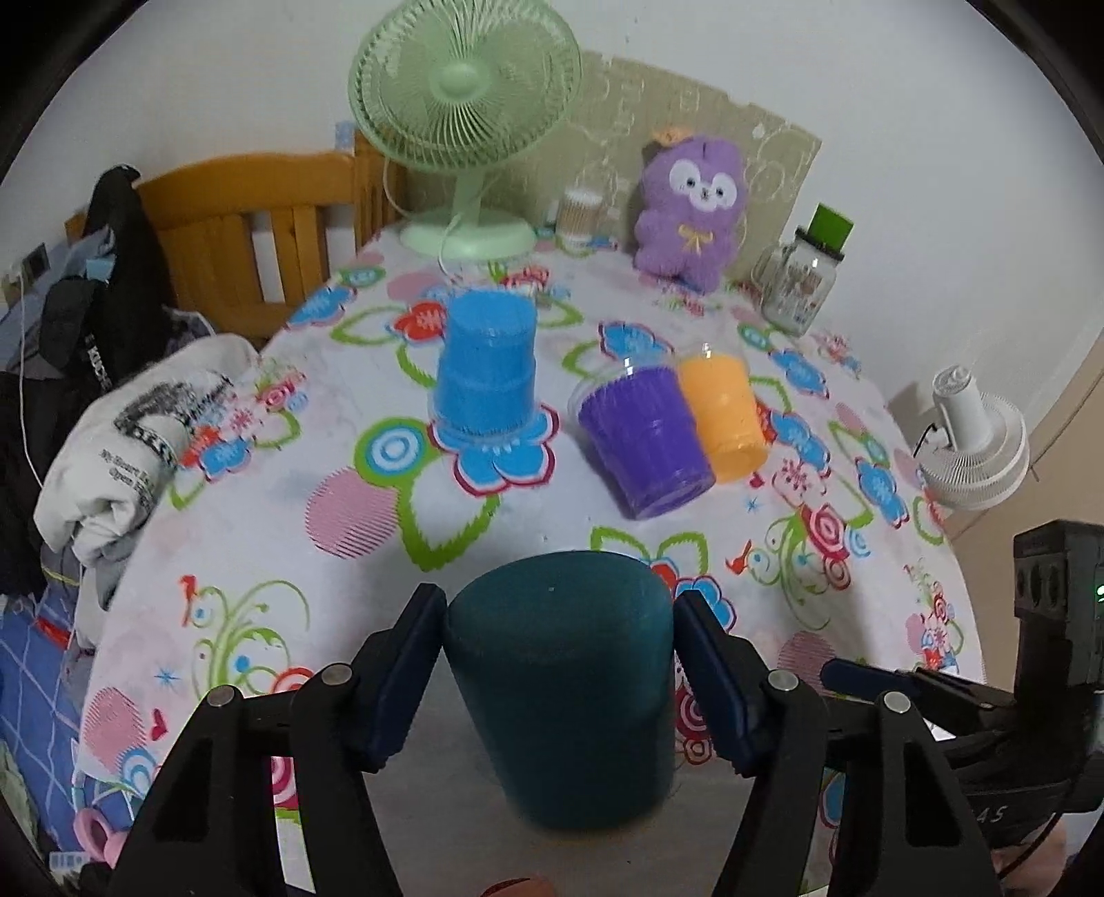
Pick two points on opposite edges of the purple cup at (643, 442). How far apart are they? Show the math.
Real size: about 6.3 cm
Edge pixels: (599, 462), (694, 420)
Size in the image = sqrt((694 - 599)^2 + (462 - 420)^2) = 104 px
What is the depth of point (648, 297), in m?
0.46
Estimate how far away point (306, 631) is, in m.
0.18
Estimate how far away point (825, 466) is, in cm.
33.3
